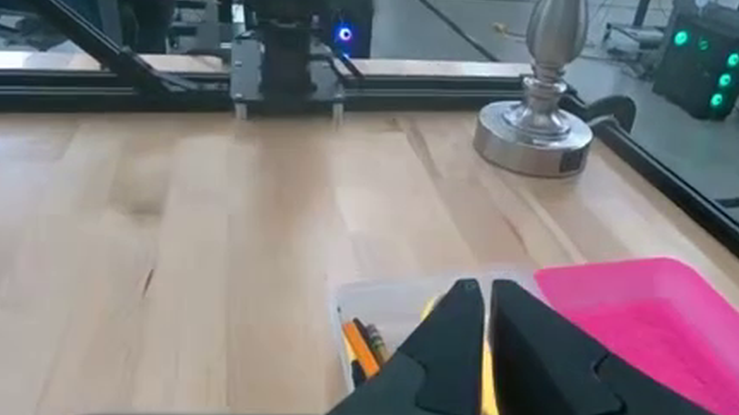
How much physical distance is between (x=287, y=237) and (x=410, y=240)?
3.90 inches

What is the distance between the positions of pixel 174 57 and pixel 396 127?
0.333m

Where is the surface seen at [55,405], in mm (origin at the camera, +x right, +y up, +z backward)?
(-165, -105, -311)

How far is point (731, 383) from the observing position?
33.6cm

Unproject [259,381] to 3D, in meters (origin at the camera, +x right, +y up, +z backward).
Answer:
(-0.063, -0.101, -0.329)

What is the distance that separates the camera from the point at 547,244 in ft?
1.528

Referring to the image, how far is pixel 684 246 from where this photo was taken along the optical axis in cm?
47.6

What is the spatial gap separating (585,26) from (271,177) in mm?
339

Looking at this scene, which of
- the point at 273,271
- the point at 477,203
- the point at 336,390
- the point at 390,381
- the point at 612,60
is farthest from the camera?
the point at 612,60

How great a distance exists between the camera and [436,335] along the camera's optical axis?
0.080 m

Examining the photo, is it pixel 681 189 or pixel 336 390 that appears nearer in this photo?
pixel 336 390

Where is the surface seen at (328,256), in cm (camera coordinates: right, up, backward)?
(-3.0, -3.8, -43.5)

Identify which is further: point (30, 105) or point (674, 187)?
point (30, 105)

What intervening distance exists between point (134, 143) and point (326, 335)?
0.323 m

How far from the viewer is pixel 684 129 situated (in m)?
2.969

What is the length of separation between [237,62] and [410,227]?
348 mm

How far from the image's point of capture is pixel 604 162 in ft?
2.014

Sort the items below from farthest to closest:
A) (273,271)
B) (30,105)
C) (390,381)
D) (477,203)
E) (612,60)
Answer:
(612,60) > (30,105) > (477,203) > (273,271) > (390,381)

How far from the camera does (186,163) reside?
0.545 metres

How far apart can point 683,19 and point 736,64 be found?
45.2 centimetres

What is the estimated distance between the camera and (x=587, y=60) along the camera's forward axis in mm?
3879

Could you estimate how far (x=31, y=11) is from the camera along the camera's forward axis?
584mm

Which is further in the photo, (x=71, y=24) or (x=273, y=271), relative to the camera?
(x=71, y=24)
